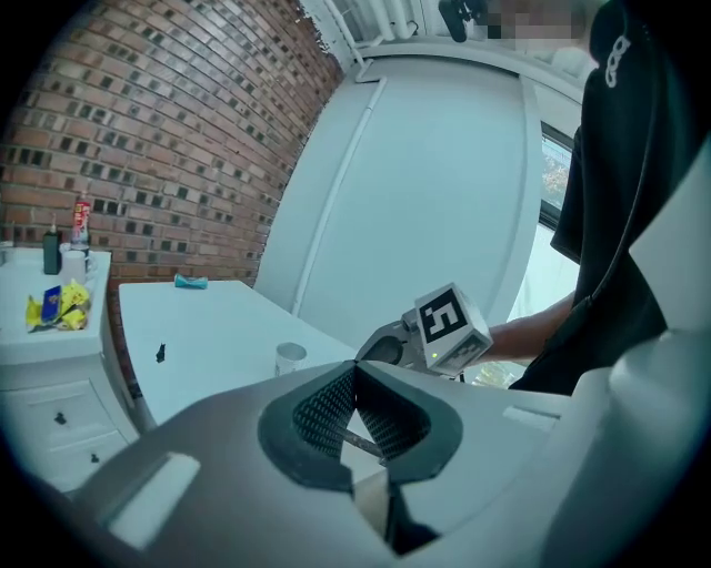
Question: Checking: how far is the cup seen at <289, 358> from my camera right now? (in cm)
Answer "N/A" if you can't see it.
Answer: 38.6

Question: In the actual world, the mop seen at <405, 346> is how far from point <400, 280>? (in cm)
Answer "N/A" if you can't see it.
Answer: N/A

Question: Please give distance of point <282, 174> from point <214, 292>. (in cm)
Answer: 84.1

